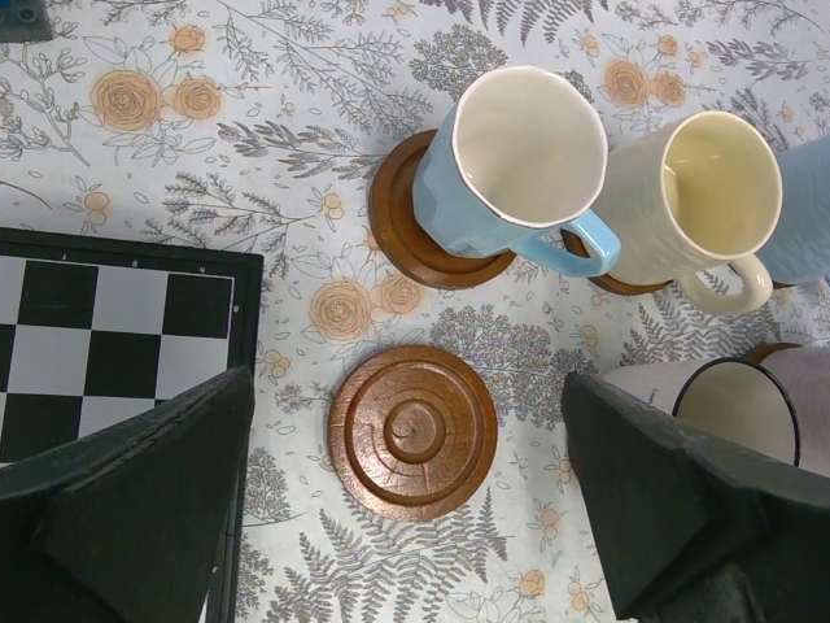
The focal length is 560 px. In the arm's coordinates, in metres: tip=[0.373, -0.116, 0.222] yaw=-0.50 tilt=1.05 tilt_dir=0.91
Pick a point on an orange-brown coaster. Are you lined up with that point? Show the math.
Orange-brown coaster: pixel (411, 427)
Spot straight below the gripper: (321, 397)
Gap right in the picture ≈ 0.057 m
Gap up in the picture ≈ -0.019 m
Picture right, in the arm's axes = (cos(yaw), sin(yaw)) = (cos(-0.50), sin(-0.50)) = (0.878, -0.479)
Picture up, in the arm's axes = (-sin(yaw), cos(yaw)) = (0.479, 0.878)
Move = gap right * picture right + gap up * picture up = 0.057 * (0.878, -0.479) + (-0.019) * (0.479, 0.878) = (0.041, -0.044) m
Target = tip + move = (0.373, -0.116) + (0.041, -0.044) = (0.414, -0.160) m
Distance to move = sqrt(0.041^2 + (-0.044)^2) = 0.060 m
Lined up (within 0.02 m)? 0.060 >= 0.02, so no
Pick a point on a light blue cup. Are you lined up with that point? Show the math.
Light blue cup: pixel (511, 169)
Spot straight below the gripper: (321, 397)
Gap right in the picture ≈ 0.106 m
Gap up in the picture ≈ 0.139 m
Picture right, in the arm's axes = (cos(yaw), sin(yaw)) = (cos(-0.50), sin(-0.50)) = (0.878, -0.479)
Picture up, in the arm's axes = (-sin(yaw), cos(yaw)) = (0.479, 0.878)
Move = gap right * picture right + gap up * picture up = 0.106 * (0.878, -0.479) + 0.139 * (0.479, 0.878) = (0.160, 0.071) m
Target = tip + move = (0.373, -0.116) + (0.160, 0.071) = (0.533, -0.045) m
Distance to move = sqrt(0.160^2 + 0.071^2) = 0.175 m
Lined up (within 0.02 m)? 0.175 >= 0.02, so no
